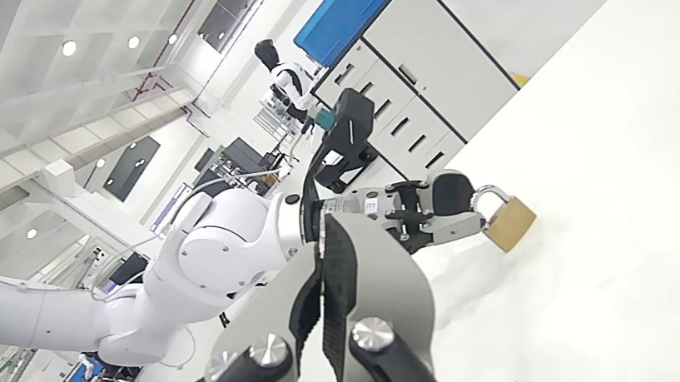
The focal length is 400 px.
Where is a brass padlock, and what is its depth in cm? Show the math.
Location: (512, 220)
Endpoints: (483, 232), (513, 197)
Size in the image = sqrt((513 - 483)^2 + (232 - 197)^2) = 46 px
True size ≈ 4.2 cm
Depth = focal length * true size / size in the image = 400 * 4.2 / 46 = 36.5 cm
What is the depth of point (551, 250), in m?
0.332
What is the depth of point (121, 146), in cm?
587.5
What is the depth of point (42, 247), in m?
5.609
